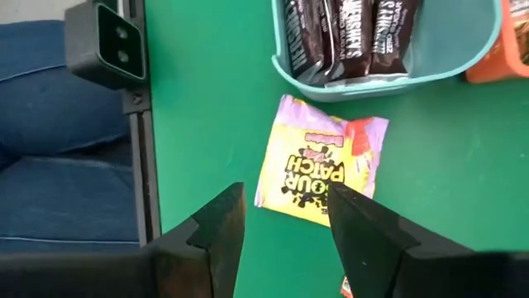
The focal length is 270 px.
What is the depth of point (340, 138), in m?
0.177
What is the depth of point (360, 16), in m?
0.164
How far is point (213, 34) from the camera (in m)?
0.212
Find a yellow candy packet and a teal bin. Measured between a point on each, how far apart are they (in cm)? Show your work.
Yellow candy packet: pixel (318, 169), depth ≈ 17.8 cm
Teal bin: pixel (463, 61), depth ≈ 12.5 cm
Difference across the image ≈ 7.9 cm
Depth difference = 17.8 - 12.5 = 5.3 cm
Distance = √(difference across the image² + depth difference²) = √(7.9² + 5.3²) = 9.5 cm
